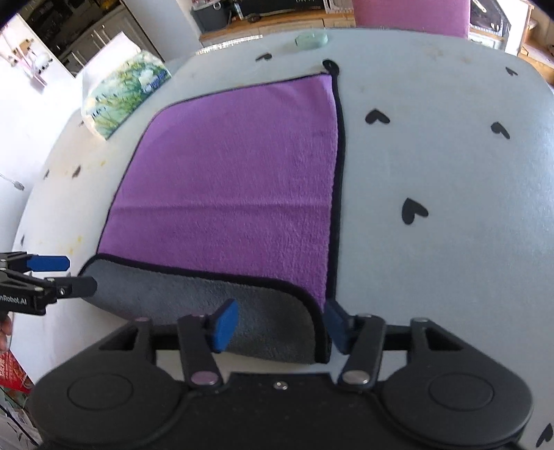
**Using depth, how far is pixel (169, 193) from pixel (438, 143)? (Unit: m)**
0.294 metres

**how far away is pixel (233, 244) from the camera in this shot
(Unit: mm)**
224 millimetres

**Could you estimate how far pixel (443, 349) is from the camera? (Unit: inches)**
2.7 inches

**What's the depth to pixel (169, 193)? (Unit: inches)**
10.5 inches

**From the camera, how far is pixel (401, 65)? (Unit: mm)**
263 millimetres

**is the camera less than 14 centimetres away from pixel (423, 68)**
no

